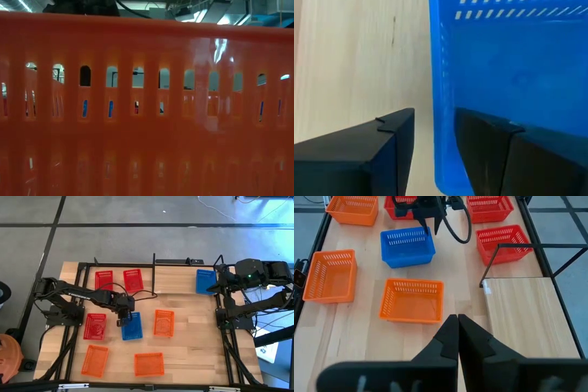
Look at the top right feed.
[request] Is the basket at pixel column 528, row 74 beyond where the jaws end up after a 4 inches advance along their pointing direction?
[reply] Nope
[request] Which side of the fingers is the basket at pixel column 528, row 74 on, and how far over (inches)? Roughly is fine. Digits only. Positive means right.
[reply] 3
